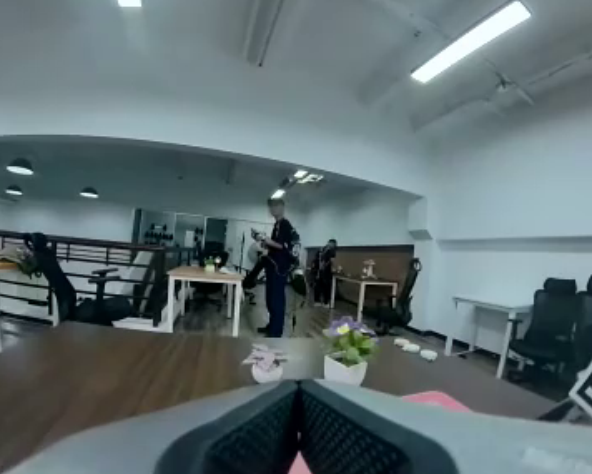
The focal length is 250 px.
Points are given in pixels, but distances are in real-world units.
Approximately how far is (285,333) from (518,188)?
10.763 ft

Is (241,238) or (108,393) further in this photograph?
(241,238)

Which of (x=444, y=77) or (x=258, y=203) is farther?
(x=258, y=203)

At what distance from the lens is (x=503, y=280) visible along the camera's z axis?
241.9cm

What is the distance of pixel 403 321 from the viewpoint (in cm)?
270.2

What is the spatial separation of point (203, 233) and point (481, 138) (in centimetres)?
480.9

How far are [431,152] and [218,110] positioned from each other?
3.08m

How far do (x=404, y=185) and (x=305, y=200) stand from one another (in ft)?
8.58

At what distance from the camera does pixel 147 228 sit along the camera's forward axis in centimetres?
444.0

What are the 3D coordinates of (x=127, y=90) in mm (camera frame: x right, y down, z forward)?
(-1858, -1659, 2261)

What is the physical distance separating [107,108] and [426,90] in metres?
3.73

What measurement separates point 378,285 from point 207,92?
13.334ft

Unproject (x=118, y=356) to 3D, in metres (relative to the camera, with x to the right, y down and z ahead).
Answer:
(-0.423, 0.283, 0.482)

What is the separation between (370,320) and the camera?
3.88 meters

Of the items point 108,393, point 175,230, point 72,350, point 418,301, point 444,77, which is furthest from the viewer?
point 175,230

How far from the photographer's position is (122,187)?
419.4 centimetres

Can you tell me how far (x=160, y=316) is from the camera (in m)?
2.44

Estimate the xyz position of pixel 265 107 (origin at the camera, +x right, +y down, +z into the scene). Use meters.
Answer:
(-0.352, -1.528, 2.760)

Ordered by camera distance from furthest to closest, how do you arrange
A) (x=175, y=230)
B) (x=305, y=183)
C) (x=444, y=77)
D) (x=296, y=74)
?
(x=305, y=183), (x=175, y=230), (x=296, y=74), (x=444, y=77)

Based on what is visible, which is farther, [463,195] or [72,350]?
[463,195]

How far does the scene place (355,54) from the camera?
8.127 feet

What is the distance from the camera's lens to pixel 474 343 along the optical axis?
2.69m

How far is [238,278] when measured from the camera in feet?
8.36
